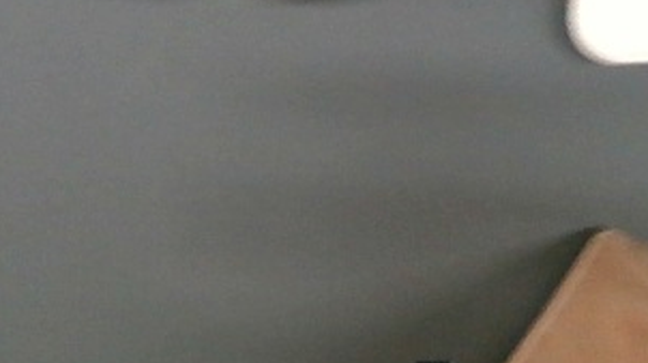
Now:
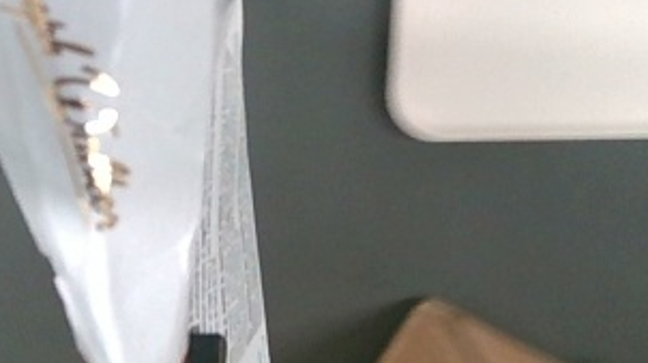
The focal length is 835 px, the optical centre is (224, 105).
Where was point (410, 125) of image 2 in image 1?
[589, 48]
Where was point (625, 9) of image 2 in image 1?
out of view
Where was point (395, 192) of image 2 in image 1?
[574, 117]
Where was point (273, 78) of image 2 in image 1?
[453, 3]
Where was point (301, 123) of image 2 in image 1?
[480, 48]
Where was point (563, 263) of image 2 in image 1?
out of view
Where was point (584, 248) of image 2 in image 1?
out of view
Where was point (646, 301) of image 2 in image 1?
out of view
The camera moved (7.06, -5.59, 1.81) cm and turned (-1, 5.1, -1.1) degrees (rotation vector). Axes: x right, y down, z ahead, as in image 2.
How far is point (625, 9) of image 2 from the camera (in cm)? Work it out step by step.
Same point in image 1: out of view, so can't triangulate
Depth by eye ≈ 53.0 cm
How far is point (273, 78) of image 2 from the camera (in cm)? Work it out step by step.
Same point in image 1: (453, 3)
Lens distortion: small
Without the rotation = (453, 3) rotated by (1, -5.1, 1.1) degrees = (377, -6)
Shift in x = 377 - 273 = 104 px
Pixels from centre = 377 - 224 = 153 px
Depth = (focal length * move right - pixels from centre * move ahead) / shift = (835 * 7.06 - 153 * 1.81) / 104 = (5895.1 - 276.93) / 104 = 5618.17 / 104 = 54.0 cm
